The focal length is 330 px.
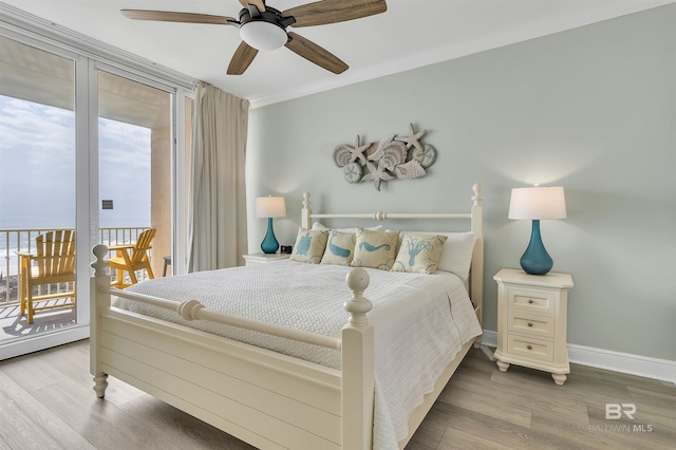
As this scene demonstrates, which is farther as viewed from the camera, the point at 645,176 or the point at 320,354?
the point at 645,176

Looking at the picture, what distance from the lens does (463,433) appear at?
1.65m

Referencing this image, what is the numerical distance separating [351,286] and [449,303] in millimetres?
1268

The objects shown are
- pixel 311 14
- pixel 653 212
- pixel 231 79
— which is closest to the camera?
pixel 311 14

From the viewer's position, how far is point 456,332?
2.07 meters

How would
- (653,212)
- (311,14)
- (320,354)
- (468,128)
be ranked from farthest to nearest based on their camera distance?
(468,128) → (653,212) → (311,14) → (320,354)

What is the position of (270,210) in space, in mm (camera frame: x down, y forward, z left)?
(-159, 3725, 748)

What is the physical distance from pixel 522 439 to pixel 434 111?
2.53 metres

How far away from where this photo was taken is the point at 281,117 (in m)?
4.08

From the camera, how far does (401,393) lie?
132cm

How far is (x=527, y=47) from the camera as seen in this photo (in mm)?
2648

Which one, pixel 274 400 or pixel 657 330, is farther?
pixel 657 330

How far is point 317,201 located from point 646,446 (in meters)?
3.08

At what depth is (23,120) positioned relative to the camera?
2701 mm

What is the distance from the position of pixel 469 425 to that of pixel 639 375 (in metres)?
1.48

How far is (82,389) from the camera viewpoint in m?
2.10

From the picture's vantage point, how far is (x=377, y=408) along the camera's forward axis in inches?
45.1

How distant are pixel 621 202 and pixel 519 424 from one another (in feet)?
5.57

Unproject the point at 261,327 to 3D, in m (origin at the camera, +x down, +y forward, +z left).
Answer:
(0.39, 1.27, 0.29)

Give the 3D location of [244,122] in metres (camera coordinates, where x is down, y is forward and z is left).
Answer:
(-1.29, 4.19, 1.17)

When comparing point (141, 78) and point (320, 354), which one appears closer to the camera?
point (320, 354)

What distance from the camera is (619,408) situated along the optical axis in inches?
74.0

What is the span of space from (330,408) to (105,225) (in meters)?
2.99
